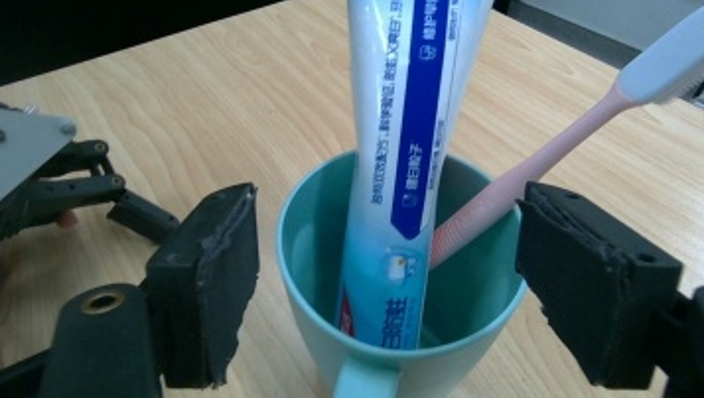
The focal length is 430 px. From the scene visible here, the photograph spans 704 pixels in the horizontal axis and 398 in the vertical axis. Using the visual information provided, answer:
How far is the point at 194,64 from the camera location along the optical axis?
40.7cm

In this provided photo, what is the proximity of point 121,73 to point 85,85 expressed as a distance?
32mm

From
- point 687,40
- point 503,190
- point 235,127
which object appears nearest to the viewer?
point 687,40

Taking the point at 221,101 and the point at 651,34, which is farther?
the point at 651,34

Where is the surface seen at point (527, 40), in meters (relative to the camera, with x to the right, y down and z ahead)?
(0.177, -0.160, 0.426)

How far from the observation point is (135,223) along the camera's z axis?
24.9 centimetres

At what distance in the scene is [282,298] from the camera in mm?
242

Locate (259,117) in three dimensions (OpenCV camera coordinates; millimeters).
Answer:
(-76, -67, 350)

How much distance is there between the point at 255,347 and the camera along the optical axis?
0.22m

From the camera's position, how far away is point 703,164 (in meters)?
0.31

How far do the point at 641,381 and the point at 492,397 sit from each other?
0.15 m

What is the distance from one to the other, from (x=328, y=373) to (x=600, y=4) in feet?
5.42

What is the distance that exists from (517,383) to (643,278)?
168 millimetres

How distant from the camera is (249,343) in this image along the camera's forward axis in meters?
0.23

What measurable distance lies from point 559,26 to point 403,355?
173.6cm

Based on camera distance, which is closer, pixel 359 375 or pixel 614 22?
pixel 359 375

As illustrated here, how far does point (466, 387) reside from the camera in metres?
0.21

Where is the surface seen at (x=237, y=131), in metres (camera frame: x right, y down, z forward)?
(-0.091, -0.054, 0.339)

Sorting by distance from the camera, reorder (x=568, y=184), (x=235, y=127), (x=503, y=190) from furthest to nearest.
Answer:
(x=235, y=127)
(x=568, y=184)
(x=503, y=190)

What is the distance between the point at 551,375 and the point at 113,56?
456 mm

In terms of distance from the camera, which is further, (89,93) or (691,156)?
(89,93)

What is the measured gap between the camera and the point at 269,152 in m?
0.32

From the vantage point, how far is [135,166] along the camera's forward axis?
1.032ft
